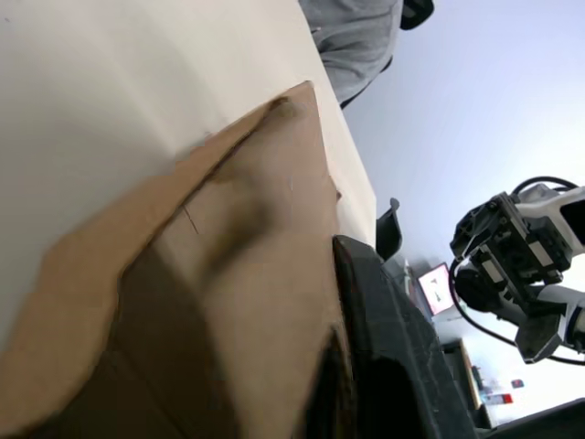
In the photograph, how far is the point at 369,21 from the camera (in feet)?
2.81

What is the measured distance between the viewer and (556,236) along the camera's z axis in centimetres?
25.6

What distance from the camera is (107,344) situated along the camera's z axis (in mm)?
89

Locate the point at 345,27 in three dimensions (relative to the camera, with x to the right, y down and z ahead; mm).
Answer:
(124, -455, 857)

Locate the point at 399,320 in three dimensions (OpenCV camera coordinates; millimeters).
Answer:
(19, 18, 64)

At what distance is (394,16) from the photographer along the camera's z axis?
0.86 m

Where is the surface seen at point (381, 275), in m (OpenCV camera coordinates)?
(0.018, 0.011, 0.072)

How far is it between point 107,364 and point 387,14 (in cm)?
96.4

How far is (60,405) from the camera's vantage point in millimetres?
79

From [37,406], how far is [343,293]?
71 mm

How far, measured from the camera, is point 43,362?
3.23 inches

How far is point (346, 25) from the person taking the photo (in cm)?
85.7

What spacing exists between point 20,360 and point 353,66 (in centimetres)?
93.0

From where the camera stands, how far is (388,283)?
71mm

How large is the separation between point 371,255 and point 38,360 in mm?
80

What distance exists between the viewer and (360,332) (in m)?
0.06
